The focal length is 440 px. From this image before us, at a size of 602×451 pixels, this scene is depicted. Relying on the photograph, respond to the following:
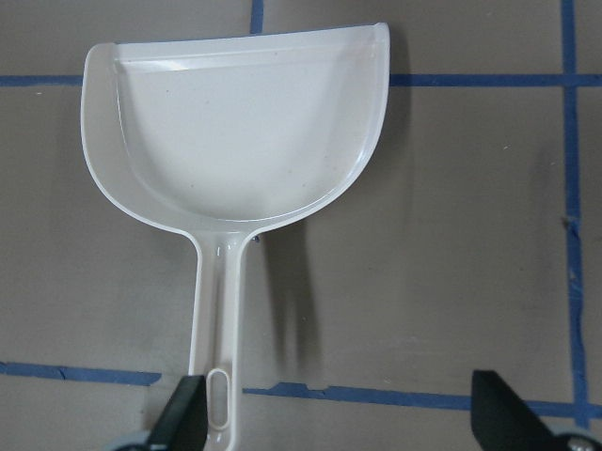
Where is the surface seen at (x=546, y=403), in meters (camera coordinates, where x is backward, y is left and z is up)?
(-0.281, -0.157, -0.115)

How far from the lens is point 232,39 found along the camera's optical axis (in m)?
0.325

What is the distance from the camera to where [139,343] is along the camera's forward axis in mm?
314

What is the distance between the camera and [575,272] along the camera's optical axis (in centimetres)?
28.9

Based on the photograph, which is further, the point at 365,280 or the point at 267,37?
the point at 267,37

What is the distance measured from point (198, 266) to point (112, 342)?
110 mm

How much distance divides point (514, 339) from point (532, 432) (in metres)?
0.197

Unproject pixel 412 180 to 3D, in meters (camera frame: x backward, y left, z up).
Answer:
(-0.307, -0.077, 0.031)

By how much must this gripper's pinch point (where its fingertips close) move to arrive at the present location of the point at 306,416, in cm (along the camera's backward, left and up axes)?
(-13.6, 1.0, -7.2)

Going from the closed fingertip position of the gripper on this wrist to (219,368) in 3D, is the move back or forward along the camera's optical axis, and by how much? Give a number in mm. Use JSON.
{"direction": "forward", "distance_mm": 89}

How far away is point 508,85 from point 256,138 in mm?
183

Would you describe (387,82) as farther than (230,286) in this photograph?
Yes

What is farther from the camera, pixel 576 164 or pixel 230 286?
pixel 576 164

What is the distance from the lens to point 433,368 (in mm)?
291

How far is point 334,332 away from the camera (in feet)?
0.988

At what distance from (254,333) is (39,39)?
0.292 m

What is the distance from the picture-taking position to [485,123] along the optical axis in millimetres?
306

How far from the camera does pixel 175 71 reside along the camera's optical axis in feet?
1.085

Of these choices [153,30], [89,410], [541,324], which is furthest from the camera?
[153,30]

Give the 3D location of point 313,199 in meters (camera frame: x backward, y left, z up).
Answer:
(-0.311, -0.008, 0.018)

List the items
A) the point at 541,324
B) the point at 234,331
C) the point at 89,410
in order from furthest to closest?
the point at 89,410, the point at 541,324, the point at 234,331

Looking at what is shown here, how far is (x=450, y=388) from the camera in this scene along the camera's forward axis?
289mm

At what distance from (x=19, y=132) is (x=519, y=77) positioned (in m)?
0.380

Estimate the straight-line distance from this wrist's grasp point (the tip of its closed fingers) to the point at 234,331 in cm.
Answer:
10.8

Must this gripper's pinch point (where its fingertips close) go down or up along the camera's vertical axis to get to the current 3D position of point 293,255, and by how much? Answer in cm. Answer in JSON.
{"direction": "up", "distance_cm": 3.7}

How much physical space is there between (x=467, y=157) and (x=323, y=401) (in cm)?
19.5

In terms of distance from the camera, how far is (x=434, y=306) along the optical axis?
0.296 meters
